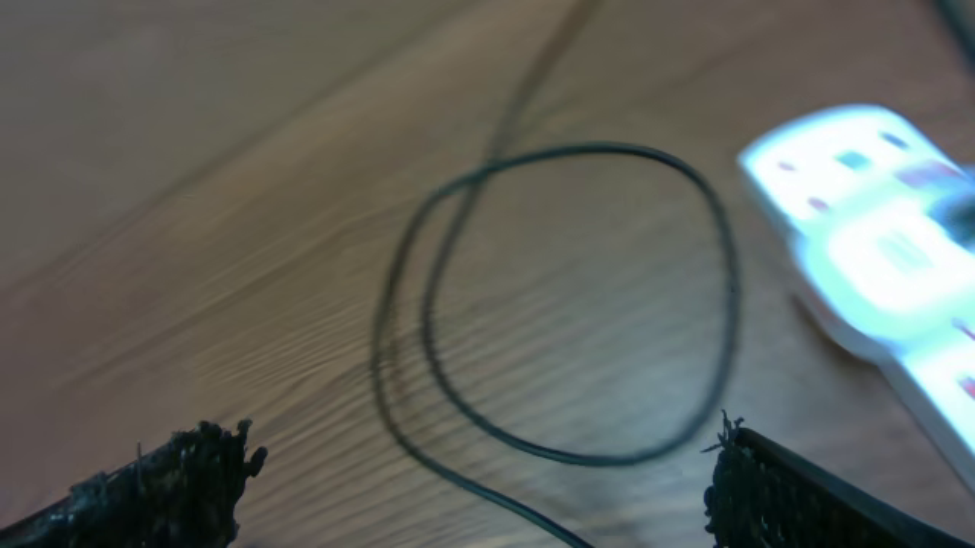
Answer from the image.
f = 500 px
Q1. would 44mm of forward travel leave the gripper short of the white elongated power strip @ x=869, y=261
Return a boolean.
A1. True

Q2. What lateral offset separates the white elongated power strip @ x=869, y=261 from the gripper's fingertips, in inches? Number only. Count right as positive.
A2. +5.4

